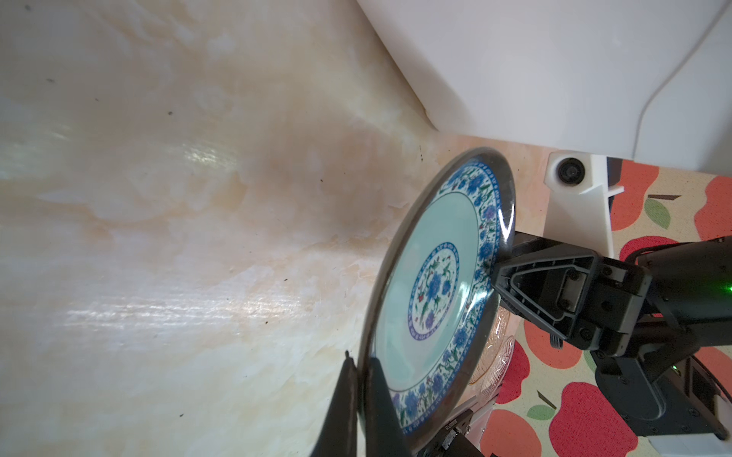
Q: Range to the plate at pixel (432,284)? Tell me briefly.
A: 13.6cm or so.
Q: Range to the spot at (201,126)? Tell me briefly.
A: It's 12.1cm away.
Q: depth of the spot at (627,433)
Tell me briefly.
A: It's roughly 53.8cm from the lens.
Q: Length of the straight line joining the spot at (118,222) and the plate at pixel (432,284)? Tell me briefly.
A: 14.9cm or so.
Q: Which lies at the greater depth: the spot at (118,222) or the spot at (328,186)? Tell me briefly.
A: That would be the spot at (328,186).
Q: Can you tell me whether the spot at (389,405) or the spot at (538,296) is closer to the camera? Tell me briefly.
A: Closer: the spot at (389,405)
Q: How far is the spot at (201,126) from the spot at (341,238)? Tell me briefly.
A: My estimate is 11.0cm.
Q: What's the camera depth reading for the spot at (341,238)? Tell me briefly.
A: 19.5cm, roughly.
